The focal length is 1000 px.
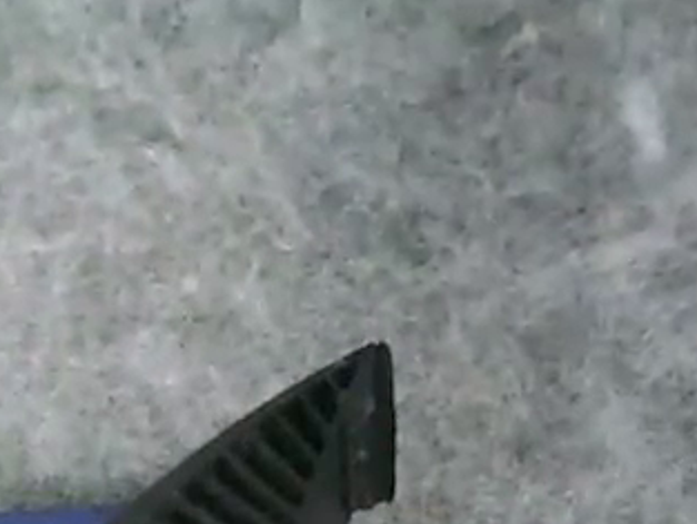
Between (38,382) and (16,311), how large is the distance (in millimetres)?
10

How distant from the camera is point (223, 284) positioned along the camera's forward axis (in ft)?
0.448

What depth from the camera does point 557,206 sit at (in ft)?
0.424

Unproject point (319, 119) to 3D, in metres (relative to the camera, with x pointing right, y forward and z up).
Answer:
(-0.004, 0.129, 0.018)

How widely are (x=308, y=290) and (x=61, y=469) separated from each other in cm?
4.3

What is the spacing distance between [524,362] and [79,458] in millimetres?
62

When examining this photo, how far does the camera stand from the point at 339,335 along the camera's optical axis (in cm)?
13.7

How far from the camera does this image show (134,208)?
0.135 m

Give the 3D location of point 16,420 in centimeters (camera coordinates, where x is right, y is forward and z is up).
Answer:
(-4.5, 14.4, -2.1)

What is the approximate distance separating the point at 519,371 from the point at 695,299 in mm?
26

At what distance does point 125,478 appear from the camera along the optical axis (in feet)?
0.476

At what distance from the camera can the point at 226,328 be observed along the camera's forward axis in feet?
0.453

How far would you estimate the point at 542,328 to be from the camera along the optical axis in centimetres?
13.4

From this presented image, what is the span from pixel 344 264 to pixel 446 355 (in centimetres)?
1.9

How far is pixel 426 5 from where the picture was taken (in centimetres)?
12.4

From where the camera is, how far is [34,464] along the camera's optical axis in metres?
0.146

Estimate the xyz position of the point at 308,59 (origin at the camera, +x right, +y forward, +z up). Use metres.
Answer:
(-0.005, 0.128, 0.026)

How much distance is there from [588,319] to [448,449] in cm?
2.7
